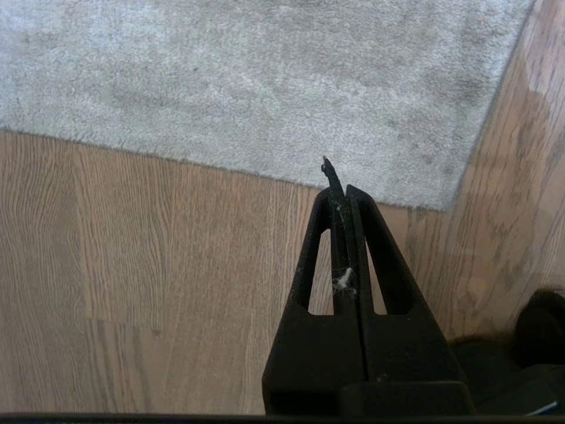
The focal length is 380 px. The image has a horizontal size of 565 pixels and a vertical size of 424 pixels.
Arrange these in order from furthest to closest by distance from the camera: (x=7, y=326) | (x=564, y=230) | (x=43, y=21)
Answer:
(x=7, y=326) > (x=564, y=230) > (x=43, y=21)

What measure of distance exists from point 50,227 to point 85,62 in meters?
0.245

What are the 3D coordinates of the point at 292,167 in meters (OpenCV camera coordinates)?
(0.013, -0.055, 0.476)

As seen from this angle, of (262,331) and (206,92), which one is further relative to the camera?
(262,331)

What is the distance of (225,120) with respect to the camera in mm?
463

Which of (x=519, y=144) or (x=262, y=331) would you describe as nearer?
(x=519, y=144)

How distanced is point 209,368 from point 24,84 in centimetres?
47.8

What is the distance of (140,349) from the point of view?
639mm

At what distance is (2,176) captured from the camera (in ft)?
1.776

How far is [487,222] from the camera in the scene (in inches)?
19.34

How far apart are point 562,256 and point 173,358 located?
612mm

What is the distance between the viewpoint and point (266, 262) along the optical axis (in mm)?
544

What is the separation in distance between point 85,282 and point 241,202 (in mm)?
285

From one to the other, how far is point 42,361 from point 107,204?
0.358 m

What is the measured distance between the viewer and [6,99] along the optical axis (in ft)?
1.593

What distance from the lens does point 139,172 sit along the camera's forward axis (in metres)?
0.507

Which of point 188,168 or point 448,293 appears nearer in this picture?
point 188,168

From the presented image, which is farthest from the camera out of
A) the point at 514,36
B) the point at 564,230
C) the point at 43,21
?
the point at 564,230

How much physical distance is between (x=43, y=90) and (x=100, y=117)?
0.233 ft

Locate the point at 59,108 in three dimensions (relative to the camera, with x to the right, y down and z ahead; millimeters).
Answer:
(-268, -124, 481)

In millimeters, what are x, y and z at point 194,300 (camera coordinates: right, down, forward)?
(-131, 134, 583)

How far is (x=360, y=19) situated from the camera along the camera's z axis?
16.02 inches

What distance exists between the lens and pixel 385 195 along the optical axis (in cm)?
47.0
